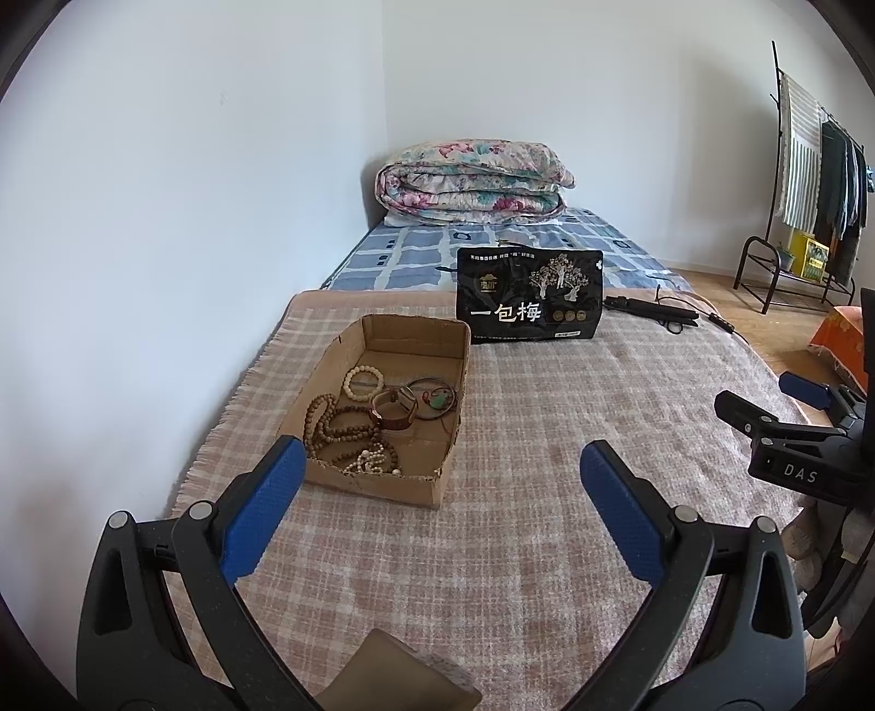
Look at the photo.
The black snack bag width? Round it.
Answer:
Maybe 15 centimetres.
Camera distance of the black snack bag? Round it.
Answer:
The camera is 50 centimetres from the black snack bag.
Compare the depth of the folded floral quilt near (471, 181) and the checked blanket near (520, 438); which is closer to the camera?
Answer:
Closer: the checked blanket
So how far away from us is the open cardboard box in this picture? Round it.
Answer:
It's 47 centimetres away.
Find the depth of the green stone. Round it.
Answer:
The green stone sits about 42 centimetres away.
